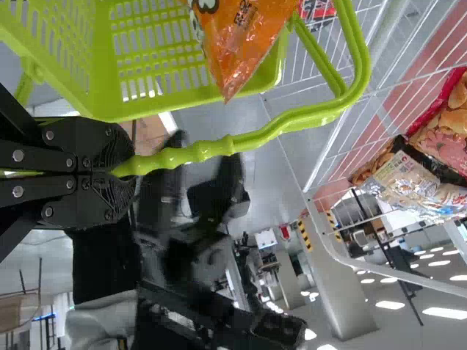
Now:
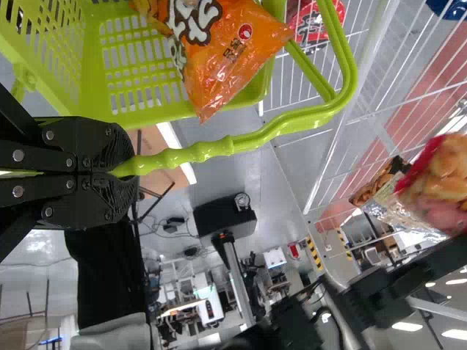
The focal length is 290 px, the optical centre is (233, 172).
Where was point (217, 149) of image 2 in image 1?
moved
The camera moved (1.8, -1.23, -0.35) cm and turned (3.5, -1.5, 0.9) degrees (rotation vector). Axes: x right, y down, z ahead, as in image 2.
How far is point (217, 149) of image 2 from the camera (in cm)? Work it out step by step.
In image 1: it moved, so can't triangulate
Depth by eye: about 18.7 cm
